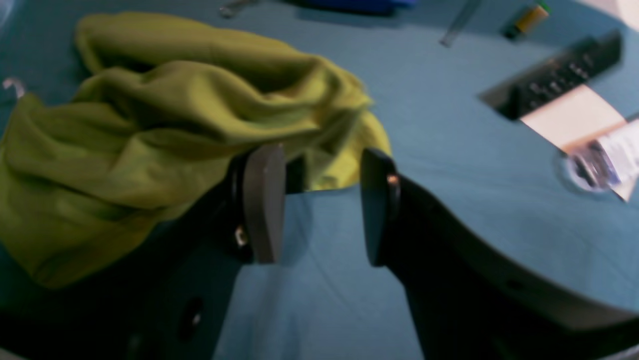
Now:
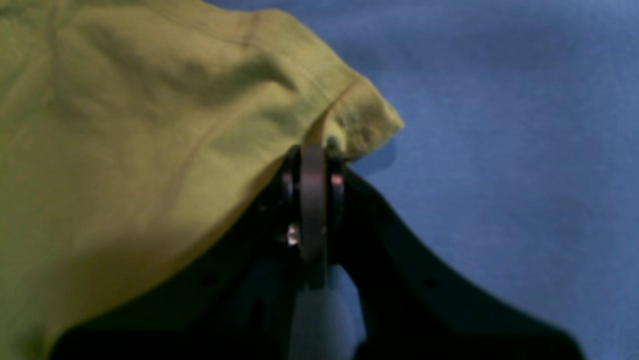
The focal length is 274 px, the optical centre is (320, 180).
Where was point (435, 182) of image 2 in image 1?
[342, 239]
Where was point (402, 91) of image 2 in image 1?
[339, 198]
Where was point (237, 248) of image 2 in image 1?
on the gripper
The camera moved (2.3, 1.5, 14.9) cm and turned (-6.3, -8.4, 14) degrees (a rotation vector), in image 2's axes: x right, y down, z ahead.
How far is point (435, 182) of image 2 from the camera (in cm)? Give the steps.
In image 1: (342, 239)
Lens distortion: small
Corrected for the turn = (342, 239) rotated by (6.3, 8.4, -14) degrees = (392, 197)
Disparity in x = 392 - 435 = -43 px
Pixels from centre = 392 - 320 = 72 px
Depth = (focal length * move right - pixels from centre * move ahead) / disparity = (274 * 2.3 - 72 * 14.9) / (-43) = (630.2 - 1072.8) / (-43) = -442.6 / (-43) = 10.3 cm
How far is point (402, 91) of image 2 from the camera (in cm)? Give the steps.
In image 1: (339, 198)
Lens distortion: small
Corrected for the turn = (339, 198) rotated by (6.3, 8.4, -14) degrees = (380, 158)
Disparity in y = 158 - 91 = 67 px
Pixels from centre = 158 - 180 = -22 px
Depth = (focal length * move down - pixels from centre * move ahead) / disparity = (274 * 1.5 - (-22) * 14.9) / 67 = (411 - (-327.8)) / 67 = 738.8 / 67 = 11.0 cm
